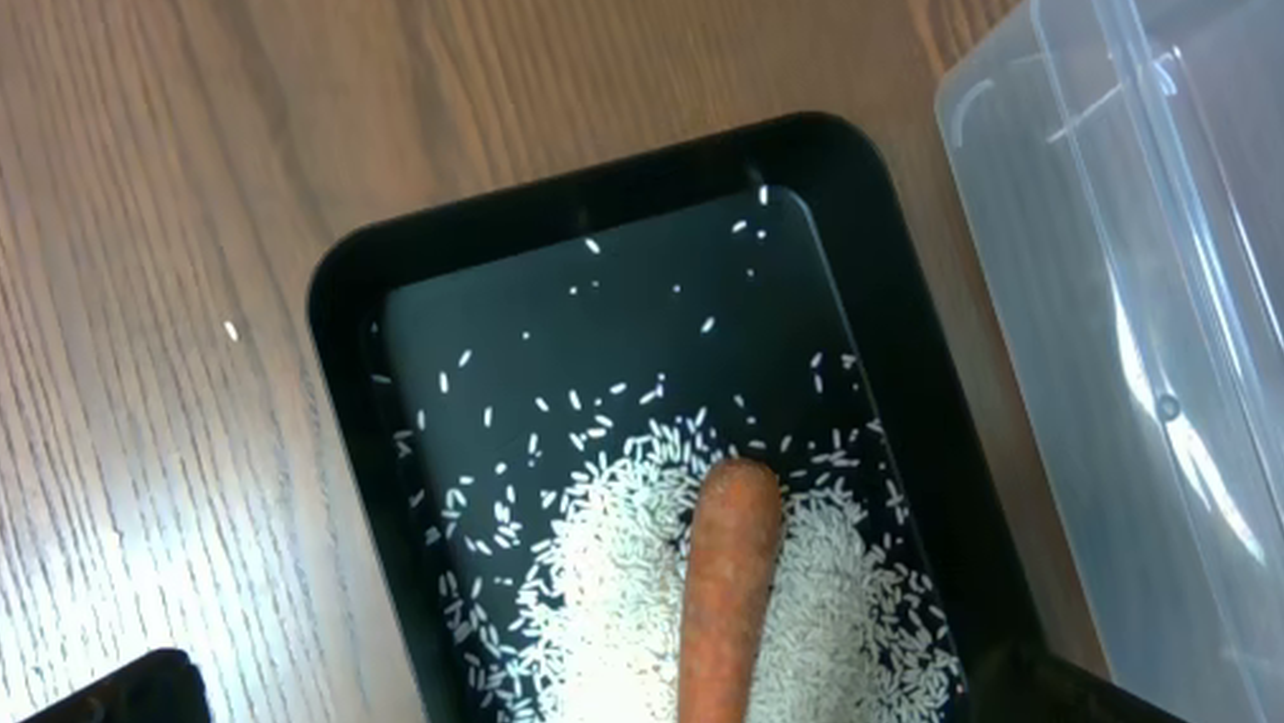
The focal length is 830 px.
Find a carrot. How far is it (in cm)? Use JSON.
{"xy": [727, 607], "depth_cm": 25.8}
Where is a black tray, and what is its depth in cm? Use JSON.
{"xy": [351, 298], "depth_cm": 26.2}
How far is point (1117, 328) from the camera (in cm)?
24.5
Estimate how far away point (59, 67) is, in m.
0.272
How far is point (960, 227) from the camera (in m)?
0.310
